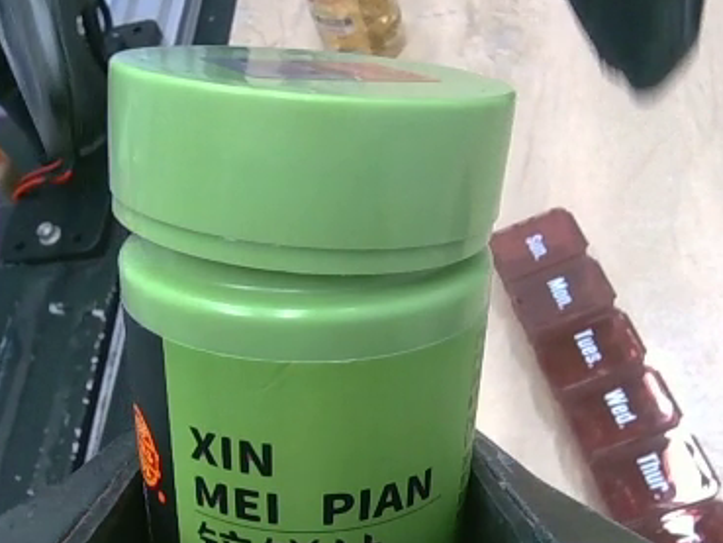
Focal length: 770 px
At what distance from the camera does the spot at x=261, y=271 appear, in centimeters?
around 8.2 cm
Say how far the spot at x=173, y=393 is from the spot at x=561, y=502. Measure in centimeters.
around 5.1 cm
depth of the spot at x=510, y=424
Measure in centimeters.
around 32.7 cm
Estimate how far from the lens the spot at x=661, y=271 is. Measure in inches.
around 13.8 in
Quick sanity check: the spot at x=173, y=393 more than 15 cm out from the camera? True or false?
false
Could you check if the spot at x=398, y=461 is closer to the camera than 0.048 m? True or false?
false
